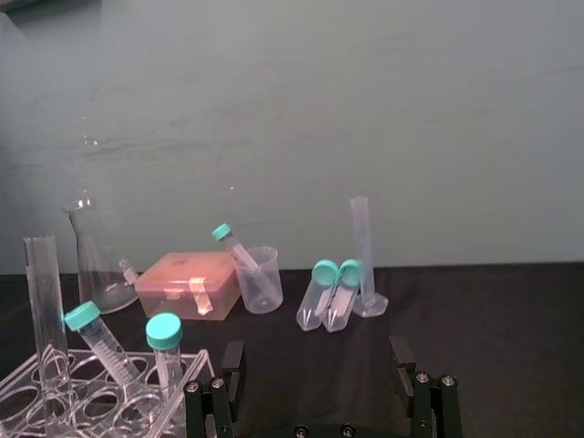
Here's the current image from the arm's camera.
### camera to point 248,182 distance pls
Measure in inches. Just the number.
31.0

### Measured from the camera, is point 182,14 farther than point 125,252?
No

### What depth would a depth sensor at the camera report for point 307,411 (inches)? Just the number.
13.6

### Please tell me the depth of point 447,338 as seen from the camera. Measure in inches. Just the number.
16.8

